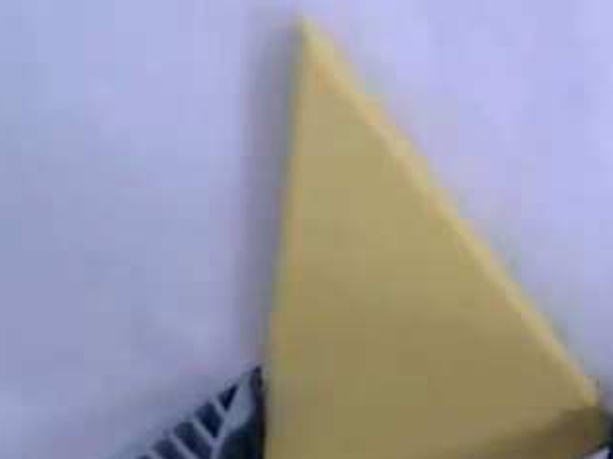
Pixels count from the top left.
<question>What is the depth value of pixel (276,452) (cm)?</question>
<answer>About 12.3 centimetres.</answer>
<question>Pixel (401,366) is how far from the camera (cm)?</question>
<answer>It's roughly 11.6 centimetres from the lens.</answer>
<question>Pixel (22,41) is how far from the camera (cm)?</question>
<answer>Its depth is about 9.8 centimetres.</answer>
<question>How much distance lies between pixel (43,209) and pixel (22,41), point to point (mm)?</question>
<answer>Approximately 20 millimetres.</answer>
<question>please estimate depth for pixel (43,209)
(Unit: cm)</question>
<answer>Roughly 10.7 centimetres from the viewpoint.</answer>
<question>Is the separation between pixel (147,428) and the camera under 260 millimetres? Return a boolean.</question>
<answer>true</answer>
